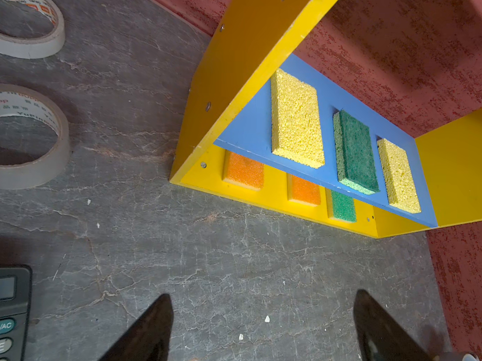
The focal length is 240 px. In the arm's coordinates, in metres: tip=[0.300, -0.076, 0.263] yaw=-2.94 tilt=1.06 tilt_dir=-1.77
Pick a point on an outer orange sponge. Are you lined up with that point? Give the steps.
Outer orange sponge: pixel (243, 171)
Where the gripper would land if lowered vertically: (140, 301)
Gap right in the image ≈ 0.115 m
Gap up in the image ≈ 0.177 m
Image right, in the arm's axes = (cos(yaw), sin(yaw)) = (cos(-2.94), sin(-2.94)) = (-0.980, -0.200)
Image up, in the arm's axes = (-sin(yaw), cos(yaw)) = (0.200, -0.980)
Move = gap right × image right + gap up × image up = 0.115 × (-0.980, -0.200) + 0.177 × (0.200, -0.980) = (-0.077, -0.196) m
Target = tip + move = (0.300, -0.076) + (-0.077, -0.196) = (0.223, -0.272) m
Length of the move = √((-0.077)² + (-0.196)²) = 0.211 m
Lined up (within 0.02 m)? 0.211 ≥ 0.02, so no
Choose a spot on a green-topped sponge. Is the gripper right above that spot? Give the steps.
Green-topped sponge: pixel (356, 167)
Where the gripper would land if lowered vertically: (140, 301)
Gap right in the image ≈ 0.228 m
Gap up in the image ≈ 0.160 m
Image right, in the arm's axes = (cos(yaw), sin(yaw)) = (cos(-2.94), sin(-2.94)) = (-0.980, -0.200)
Image up, in the arm's axes = (-sin(yaw), cos(yaw)) = (0.200, -0.980)
Move = gap right × image right + gap up × image up = 0.228 × (-0.980, -0.200) + 0.160 × (0.200, -0.980) = (-0.191, -0.202) m
Target = tip + move = (0.300, -0.076) + (-0.191, -0.202) = (0.109, -0.278) m
Length of the move = √((-0.191)² + (-0.202)²) = 0.278 m
Lined up (within 0.02 m)? 0.278 ≥ 0.02, so no
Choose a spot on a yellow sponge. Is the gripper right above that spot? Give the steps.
Yellow sponge: pixel (295, 113)
Where the gripper would land if lowered vertically: (140, 301)
Gap right in the image ≈ 0.118 m
Gap up in the image ≈ 0.206 m
Image right, in the arm's axes = (cos(yaw), sin(yaw)) = (cos(-2.94), sin(-2.94)) = (-0.980, -0.200)
Image up, in the arm's axes = (-sin(yaw), cos(yaw)) = (0.200, -0.980)
Move = gap right × image right + gap up × image up = 0.118 × (-0.980, -0.200) + 0.206 × (0.200, -0.980) = (-0.074, -0.225) m
Target = tip + move = (0.300, -0.076) + (-0.074, -0.225) = (0.226, -0.301) m
Length of the move = √((-0.074)² + (-0.225)²) = 0.237 m
Lined up (within 0.02 m)? 0.237 ≥ 0.02, so no
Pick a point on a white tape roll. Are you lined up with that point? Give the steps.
White tape roll: pixel (21, 47)
Where the gripper would land if lowered vertically: (140, 301)
Gap right in the image ≈ -0.186 m
Gap up in the image ≈ 0.257 m
Image right, in the arm's axes = (cos(yaw), sin(yaw)) = (cos(-2.94), sin(-2.94)) = (-0.980, -0.200)
Image up, in the arm's axes = (-sin(yaw), cos(yaw)) = (0.200, -0.980)
Move = gap right × image right + gap up × image up = -0.186 × (-0.980, -0.200) + 0.257 × (0.200, -0.980) = (0.234, -0.215) m
Target = tip + move = (0.300, -0.076) + (0.234, -0.215) = (0.534, -0.291) m
Length of the move = √(0.234² + (-0.215)²) = 0.318 m
Lined up (within 0.02 m)? 0.318 ≥ 0.02, so no
